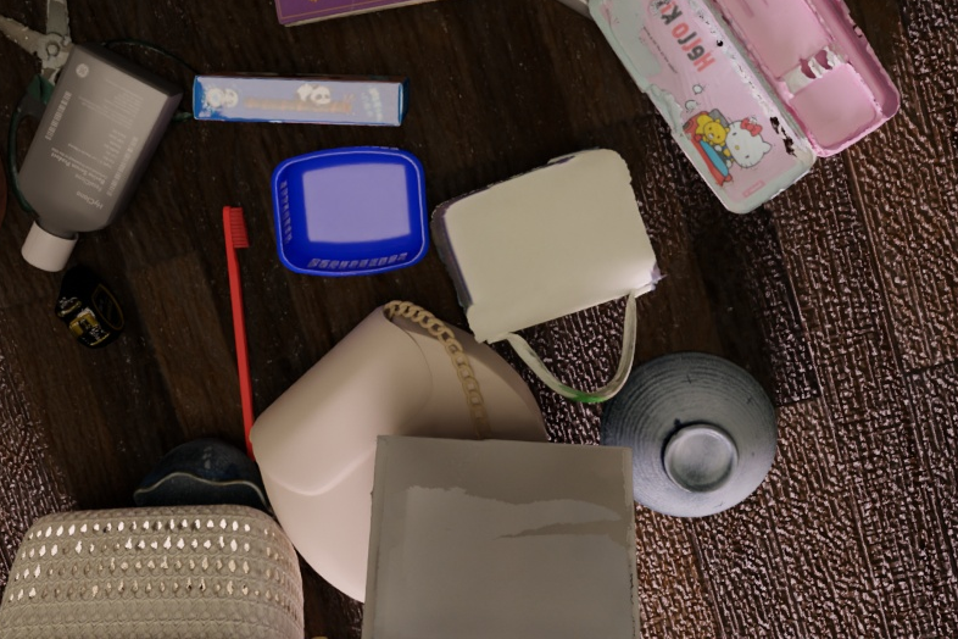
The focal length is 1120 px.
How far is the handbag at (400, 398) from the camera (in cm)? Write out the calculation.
Edge pixels: (282, 529), (491, 347)
Real size ≈ 21.3 cm
Apparent size = √((491 − 282)² + (529 − 347)²) = 277 px
Distance from the camera = focal length × real size / apparent size = 1120 × 21.3 / 277 = 86.1 cm
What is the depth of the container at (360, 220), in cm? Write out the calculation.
Edge pixels: (273, 211), (427, 211)
Real size ≈ 11.8 cm
Apparent size = 427 − 273 = 154 px
Distance from the camera = focal length × real size / apparent size = 1120 × 11.8 / 154 = 85.8 cm
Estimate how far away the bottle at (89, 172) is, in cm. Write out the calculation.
Edge pixels: (132, 62), (31, 266)
Real size ≈ 17.6 cm
Apparent size = √((132 − 31)² + (266 − 62)²) = 228 px
Distance from the camera = focal length × real size / apparent size = 1120 × 17.6 / 228 = 86.5 cm
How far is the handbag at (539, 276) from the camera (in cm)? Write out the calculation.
Edge pixels: (518, 174), (607, 400)
Real size ≈ 18.0 cm
Apparent size = √((607 − 518)² + (400 − 174)²) = 243 px
Distance from the camera = focal length × real size / apparent size = 1120 × 18.0 / 243 = 83.0 cm
